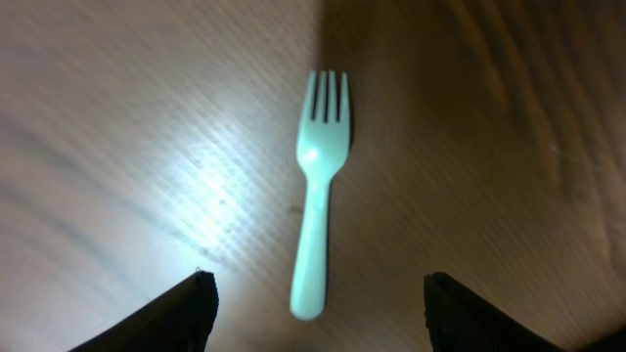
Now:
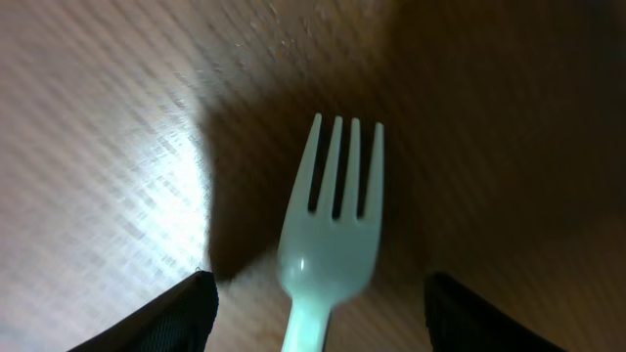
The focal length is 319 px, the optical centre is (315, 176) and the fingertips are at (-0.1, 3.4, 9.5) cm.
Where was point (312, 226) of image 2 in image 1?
[313, 128]
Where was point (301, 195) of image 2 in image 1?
[307, 113]
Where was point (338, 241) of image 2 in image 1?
[327, 135]
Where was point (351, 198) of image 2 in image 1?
[332, 113]
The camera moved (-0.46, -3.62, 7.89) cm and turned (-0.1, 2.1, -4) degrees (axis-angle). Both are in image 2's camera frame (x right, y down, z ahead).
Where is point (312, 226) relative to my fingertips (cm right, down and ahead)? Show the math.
Same point in image 1: (313, 128)
Lens distortion: small
Without the rotation = (313, 128) rotated by (0.1, -2.1, 4) degrees = (305, 127)
Disparity in y = 127 - 226 = -99 px
Pixels from centre = 127 - 176 = -49 px
Depth = (focal length · move down - pixels from centre · move ahead) / disparity = (319 · (-3.62) - (-49) · 7.89) / (-99) = (-1154.78 - (-386.61)) / (-99) = -768.17 / (-99) = 7.8 cm
Right of the camera = (x - centre x) · depth / focal length = (312 - 315) · 7.8 / 319 = -0.1 cm
Down from the camera = (y - centre y) · depth / focal length = (226 - 176) · 7.8 / 319 = 1.2 cm
Offset = (right, down, depth) - fingertips = (-0.1, 1.2, 7.8) - (-0.1, 3.4, 9.5) = (0.0, -2.2, -1.7) cm
Would closing now pinch that exact spot? no
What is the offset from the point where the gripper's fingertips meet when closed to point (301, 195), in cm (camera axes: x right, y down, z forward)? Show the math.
Same point in image 1: (307, 113)
Lens distortion: small
Without the rotation = (307, 113) rotated by (0.1, -2.1, 4) degrees = (300, 112)
Disparity in y = 112 - 195 = -83 px
Pixels from centre = 112 - 176 = -64 px
Depth = (focal length · move down - pixels from centre · move ahead) / disparity = (319 · (-3.62) - (-64) · 7.89) / (-83) = (-1154.78 - (-504.96)) / (-83) = -649.82 / (-83) = 7.8 cm
Right of the camera = (x - centre x) · depth / focal length = (301 - 315) · 7.8 / 319 = -0.3 cm
Down from the camera = (y - centre y) · depth / focal length = (195 - 176) · 7.8 / 319 = 0.5 cm
Offset = (right, down, depth) - fingertips = (-0.3, 0.5, 7.8) - (-0.1, 3.4, 9.5) = (-0.2, -2.9, -1.7) cm
Would closing now pinch that exact spot? no
